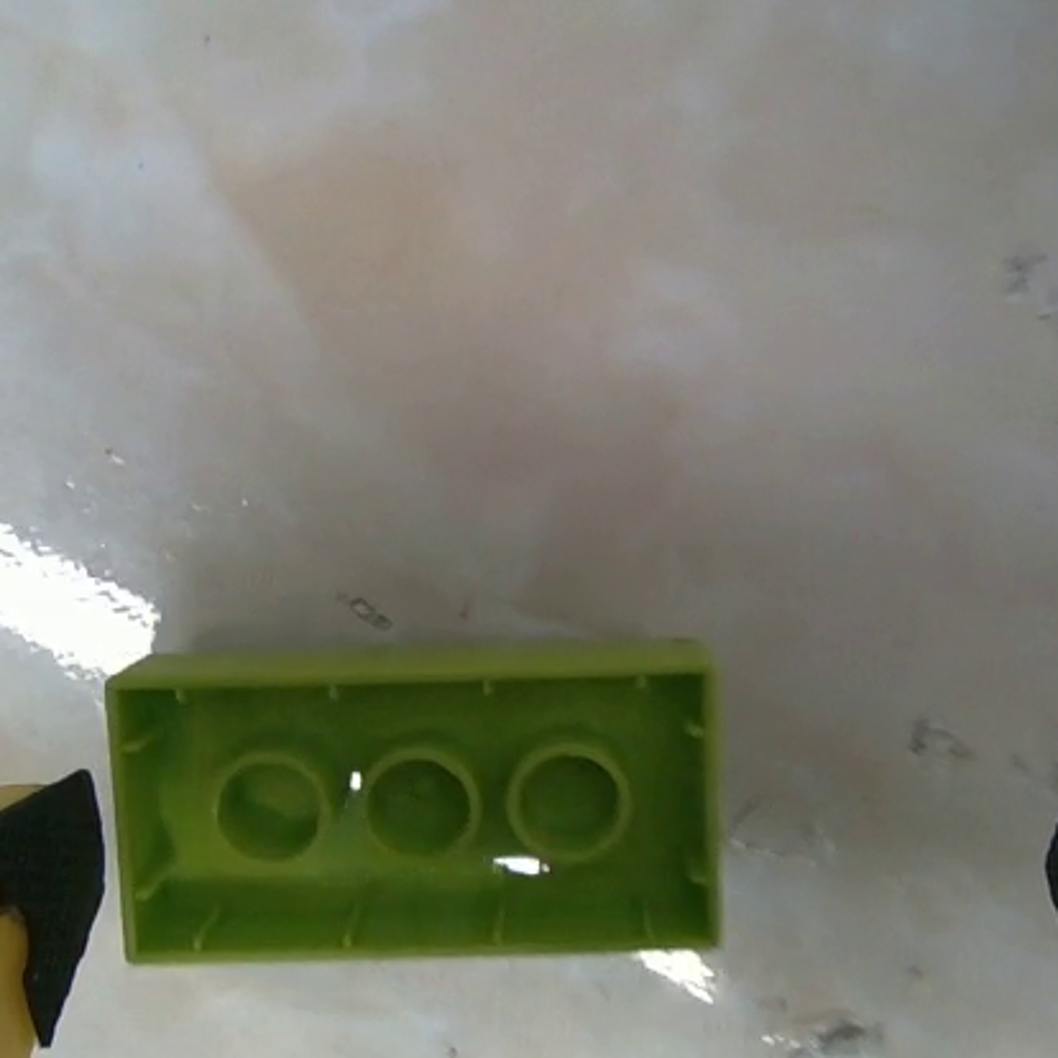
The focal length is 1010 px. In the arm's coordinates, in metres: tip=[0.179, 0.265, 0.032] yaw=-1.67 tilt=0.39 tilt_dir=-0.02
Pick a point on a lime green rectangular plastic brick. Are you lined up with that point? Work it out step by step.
Lime green rectangular plastic brick: pixel (417, 801)
Going straight down, the gripper lands at: (575, 778)
Offset right in the picture ≈ -0.018 m
Offset up in the picture ≈ -0.003 m
Picture right, in the arm's axes = (cos(yaw), sin(yaw)) = (cos(-1.67), sin(-1.67)) = (-0.099, -0.995)
Picture up, in the arm's axes = (-sin(yaw), cos(yaw)) = (0.995, -0.099)
Move = offset right × picture right + offset up × picture up = -0.018 × (-0.099, -0.995) + (-0.003) × (0.995, -0.099) = (-0.001, 0.018) m
New position = tip + move = (0.179, 0.265) + (-0.001, 0.018) = (0.178, 0.283) m
Length of the move = √((-0.001)² + 0.018²) = 0.018 m
Lined up (within 0.02 m)? 0.018 < 0.02, so yes
